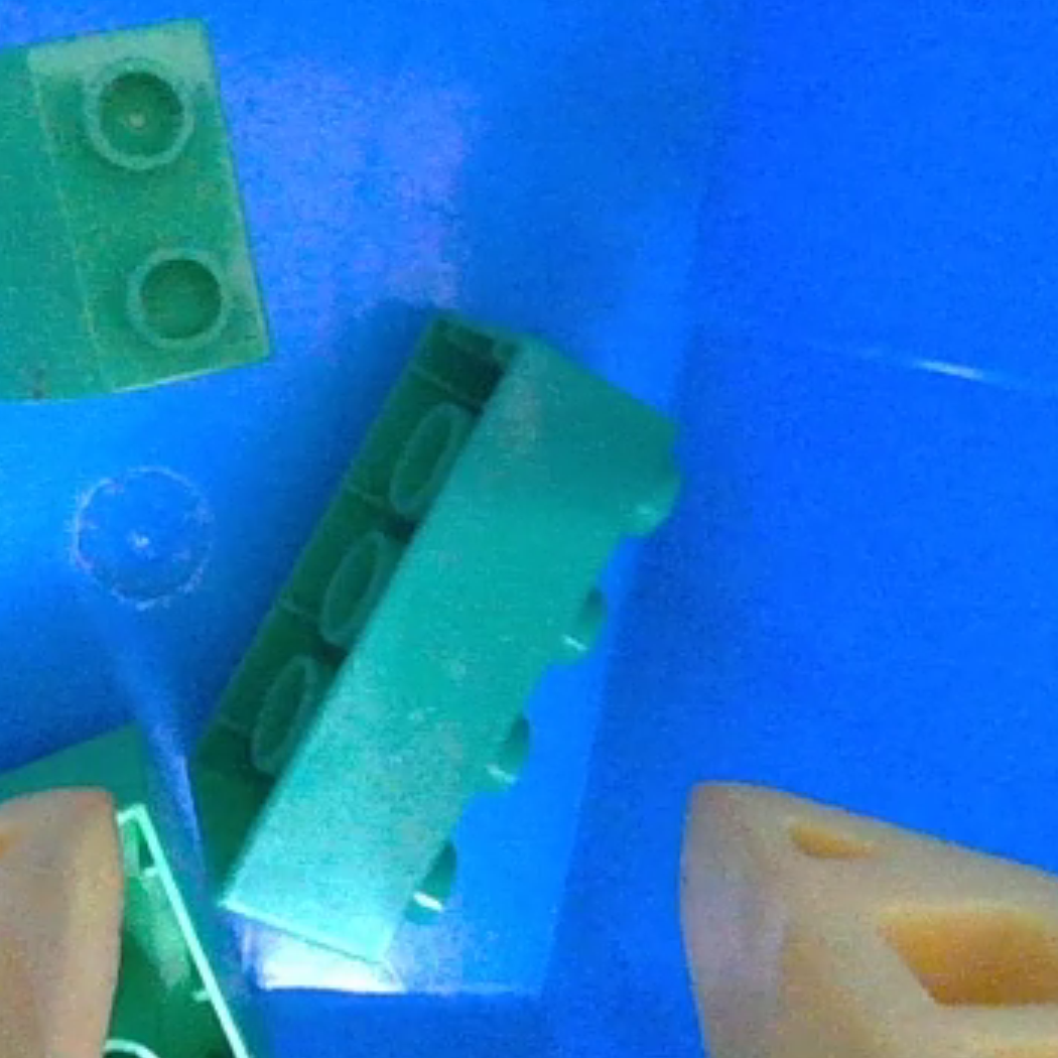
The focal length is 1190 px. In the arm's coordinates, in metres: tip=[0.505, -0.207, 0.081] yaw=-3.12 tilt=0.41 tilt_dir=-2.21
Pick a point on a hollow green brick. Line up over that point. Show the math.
Hollow green brick: at (179, 1047)
Going straight down, the gripper lands at: (341, 749)
Offset right in the picture: about -0.016 m
Offset up in the picture: about -0.036 m
Picture right, in the arm's axes = (cos(yaw), sin(yaw)) = (cos(-3.12), sin(-3.12)) = (-1.000, -0.022)
Picture up, in the arm's axes = (-sin(yaw), cos(yaw)) = (0.022, -1.000)
Move = offset right * picture right + offset up * picture up = -0.016 * (-1.000, -0.022) + (-0.036) * (0.022, -1.000) = (0.015, 0.036) m
Target = tip + move = (0.505, -0.207) + (0.015, 0.036) = (0.520, -0.171) m
Length of the move = sqrt(0.015^2 + 0.036^2) = 0.039 m
Already lined up (within 0.02 m)? 0.039 >= 0.02, so no
